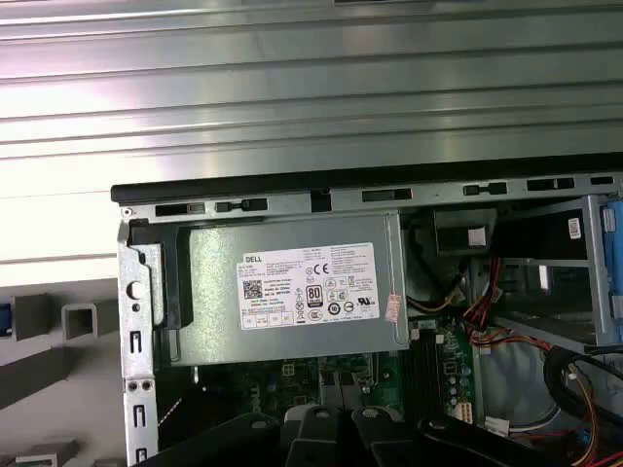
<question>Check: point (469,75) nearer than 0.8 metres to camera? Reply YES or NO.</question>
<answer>YES</answer>
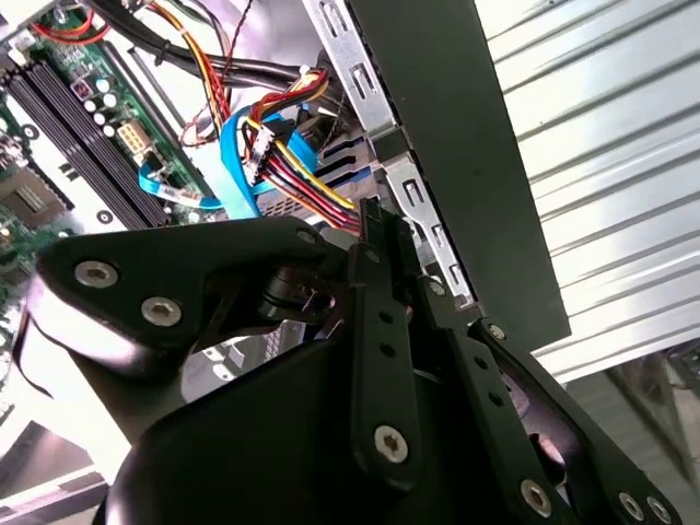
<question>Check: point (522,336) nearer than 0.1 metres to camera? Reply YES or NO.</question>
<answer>NO</answer>
